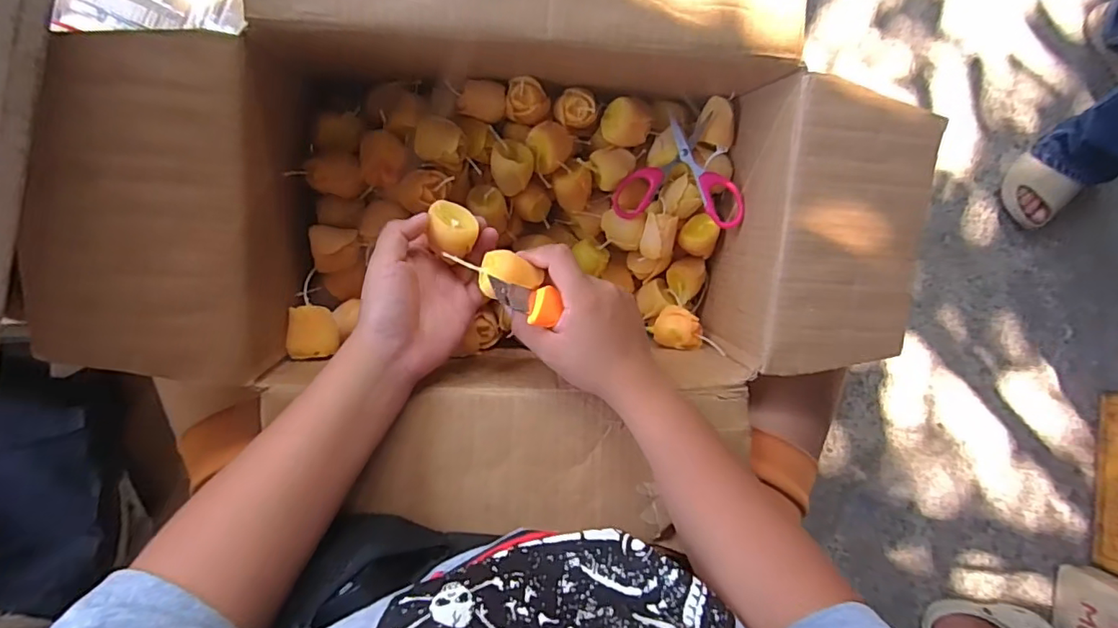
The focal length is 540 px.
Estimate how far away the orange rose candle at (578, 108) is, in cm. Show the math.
Endpoints: (553, 108), (599, 108)
True size: about 4.0 cm
Size in pixels = 599 - 553 = 46 px
Depth = focal length * true size / size in pixels = 540 * 4.0 / 46 = 47.0 cm
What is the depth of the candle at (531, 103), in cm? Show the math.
Endpoints: (528, 76), (528, 125)
True size: about 4.2 cm
Size in pixels = 125 - 76 = 49 px
Depth = focal length * true size / size in pixels = 540 * 4.2 / 49 = 46.3 cm
